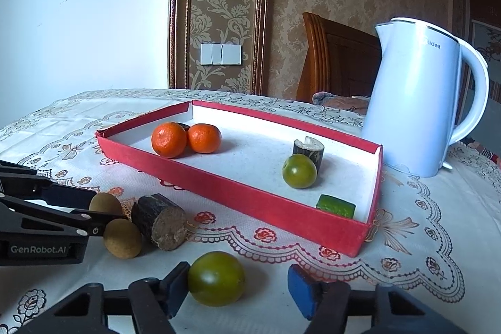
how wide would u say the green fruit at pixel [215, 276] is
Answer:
2.8 cm
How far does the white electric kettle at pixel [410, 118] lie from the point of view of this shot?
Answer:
29.6 cm
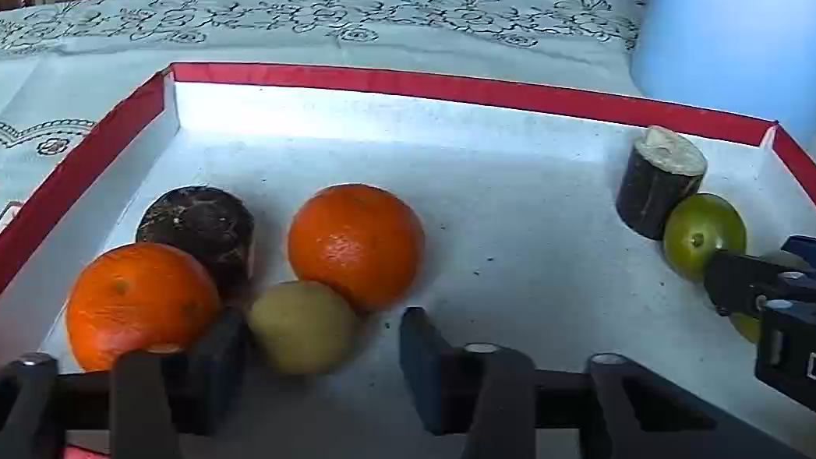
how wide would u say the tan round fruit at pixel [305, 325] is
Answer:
2.7 cm
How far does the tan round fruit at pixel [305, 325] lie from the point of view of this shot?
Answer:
15.2 cm
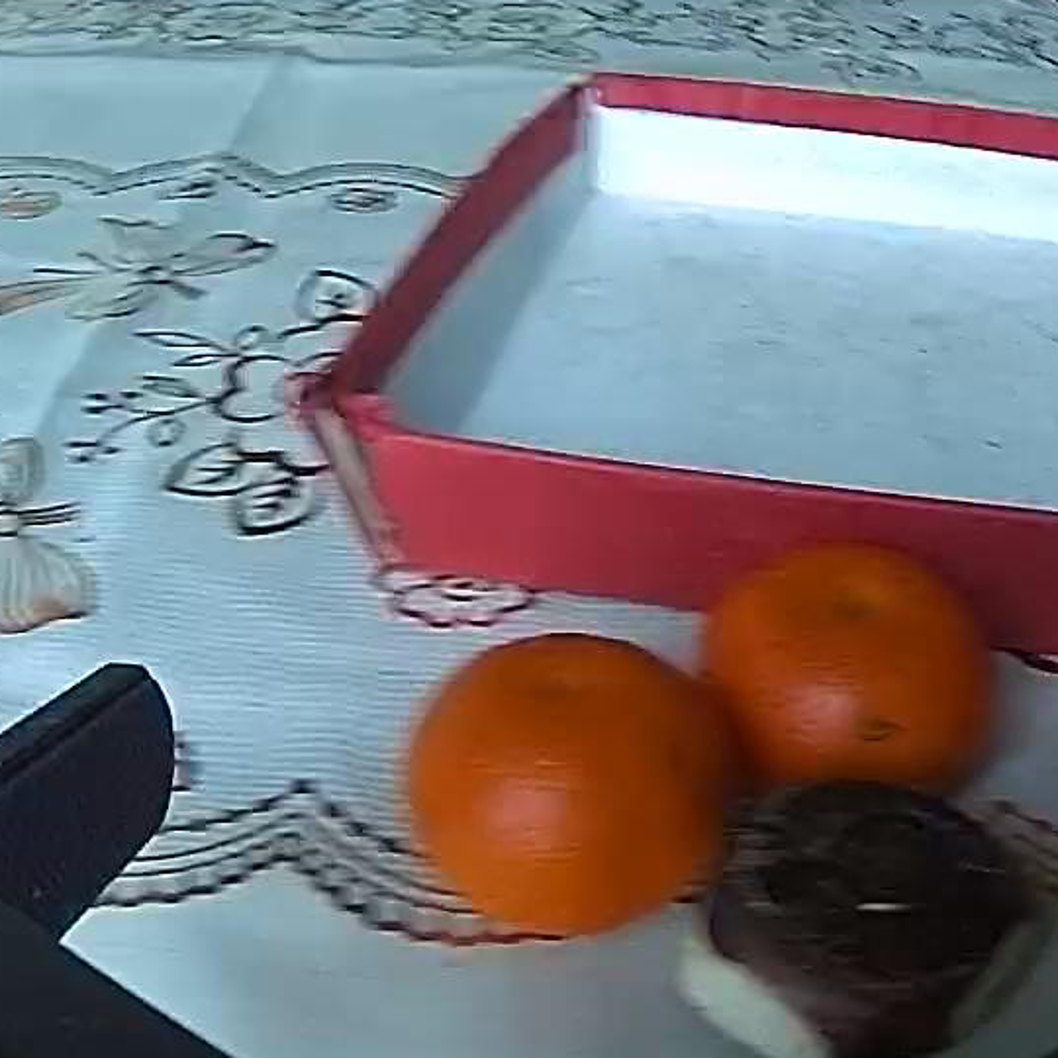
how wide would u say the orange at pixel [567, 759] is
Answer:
4.2 cm
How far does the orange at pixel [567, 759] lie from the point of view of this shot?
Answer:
18.0 cm
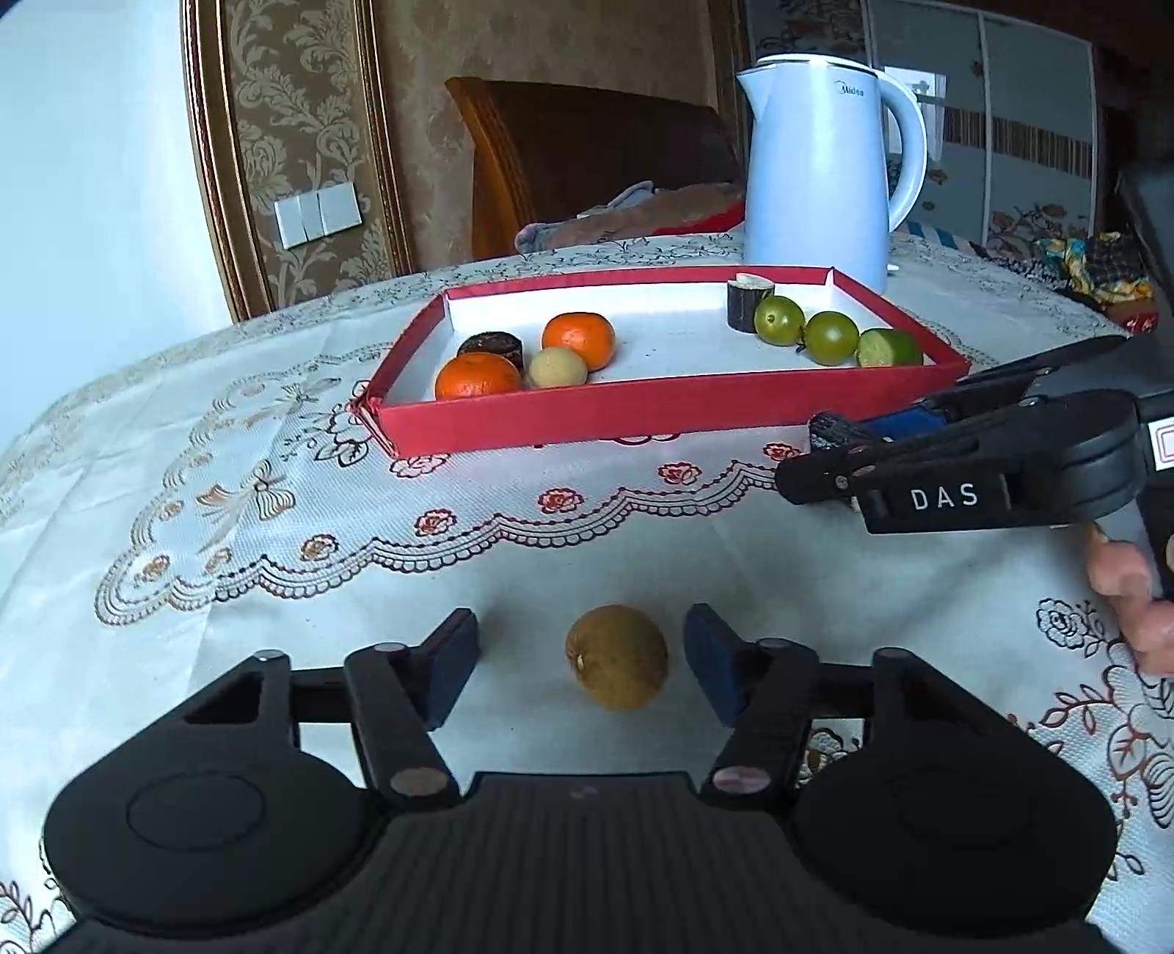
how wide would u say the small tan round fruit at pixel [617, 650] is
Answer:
2.5 cm
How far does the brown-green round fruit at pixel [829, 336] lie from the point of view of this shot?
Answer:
29.7 cm
